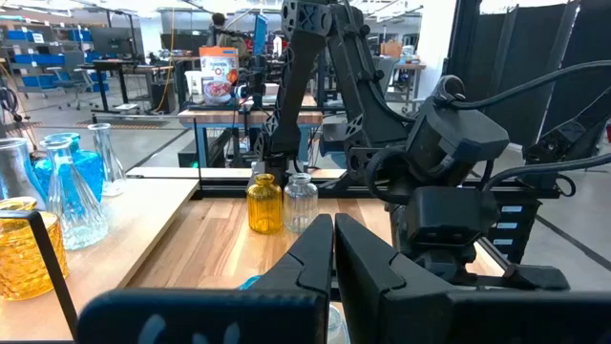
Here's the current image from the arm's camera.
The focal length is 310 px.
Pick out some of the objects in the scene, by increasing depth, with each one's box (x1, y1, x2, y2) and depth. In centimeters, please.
clear glass bottle: [0, 197, 68, 301], 33.3 cm
clear glass bottle: [41, 139, 108, 249], 42.9 cm
blue glass vase: [34, 133, 104, 202], 49.7 cm
clear glass bottle: [88, 123, 126, 196], 58.2 cm
black plastic crate: [487, 199, 541, 264], 70.8 cm
blue storage bin: [7, 31, 33, 42], 435.3 cm
blue storage bin: [14, 54, 37, 63], 441.8 cm
blue storage bin: [46, 54, 65, 64], 455.6 cm
blue storage bin: [68, 30, 93, 42], 458.5 cm
blue storage bin: [22, 75, 57, 89], 459.9 cm
office chair: [48, 51, 94, 110], 466.9 cm

